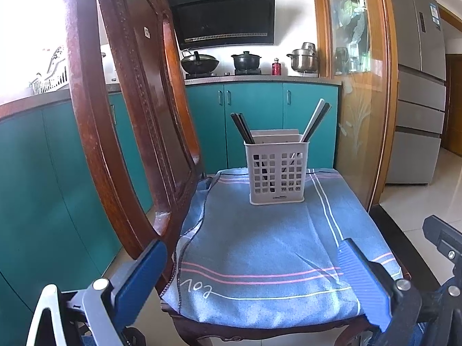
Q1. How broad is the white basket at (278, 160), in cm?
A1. I'd put it at 13.3 cm.

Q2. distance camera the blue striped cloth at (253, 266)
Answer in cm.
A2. Depth: 32.4 cm.

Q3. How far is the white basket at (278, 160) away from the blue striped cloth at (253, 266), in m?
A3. Roughly 0.233 m.

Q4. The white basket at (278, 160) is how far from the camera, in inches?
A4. Roughly 17.8 in from the viewpoint.

